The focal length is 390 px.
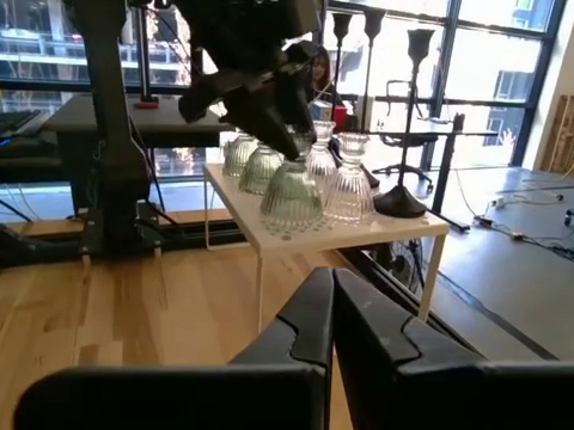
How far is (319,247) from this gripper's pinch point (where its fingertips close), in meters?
0.280

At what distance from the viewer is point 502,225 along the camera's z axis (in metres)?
3.250

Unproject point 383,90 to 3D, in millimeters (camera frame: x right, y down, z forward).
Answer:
(1015, -1313, 4021)

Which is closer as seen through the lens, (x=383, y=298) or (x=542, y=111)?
(x=383, y=298)

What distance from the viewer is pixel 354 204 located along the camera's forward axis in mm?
448

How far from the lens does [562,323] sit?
6.524 feet

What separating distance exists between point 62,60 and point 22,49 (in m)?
0.263

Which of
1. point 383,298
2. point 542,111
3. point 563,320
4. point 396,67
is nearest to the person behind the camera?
point 383,298

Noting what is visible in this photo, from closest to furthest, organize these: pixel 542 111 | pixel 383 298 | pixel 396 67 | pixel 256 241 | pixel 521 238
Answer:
1. pixel 383 298
2. pixel 256 241
3. pixel 521 238
4. pixel 396 67
5. pixel 542 111

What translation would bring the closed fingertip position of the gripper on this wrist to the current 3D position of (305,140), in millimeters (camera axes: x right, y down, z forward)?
(5, -94, 282)

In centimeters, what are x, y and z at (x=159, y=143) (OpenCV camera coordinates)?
(-33.1, -18.6, 101.8)

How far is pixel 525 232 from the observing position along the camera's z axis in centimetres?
313.0

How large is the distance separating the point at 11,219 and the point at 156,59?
113.20 inches

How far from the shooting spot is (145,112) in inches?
46.09

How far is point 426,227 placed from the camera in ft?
1.416

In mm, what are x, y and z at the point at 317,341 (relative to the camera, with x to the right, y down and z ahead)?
(5, 21, 64)

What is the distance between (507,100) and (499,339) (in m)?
3.949

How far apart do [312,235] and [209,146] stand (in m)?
0.756

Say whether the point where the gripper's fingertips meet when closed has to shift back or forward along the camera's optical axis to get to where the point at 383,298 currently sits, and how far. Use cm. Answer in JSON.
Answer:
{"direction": "back", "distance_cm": 2.6}

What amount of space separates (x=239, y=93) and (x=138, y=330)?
31.7 centimetres

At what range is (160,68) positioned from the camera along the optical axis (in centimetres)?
324.1

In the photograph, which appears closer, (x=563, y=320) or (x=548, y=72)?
(x=563, y=320)

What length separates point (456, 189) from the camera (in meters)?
4.065

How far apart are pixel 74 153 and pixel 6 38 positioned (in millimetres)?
2728

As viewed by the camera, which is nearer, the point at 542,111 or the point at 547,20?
the point at 547,20

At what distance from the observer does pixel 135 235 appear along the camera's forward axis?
2.149ft

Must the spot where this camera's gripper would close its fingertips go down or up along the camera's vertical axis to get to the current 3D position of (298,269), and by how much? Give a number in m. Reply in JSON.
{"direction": "down", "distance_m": 0.071}
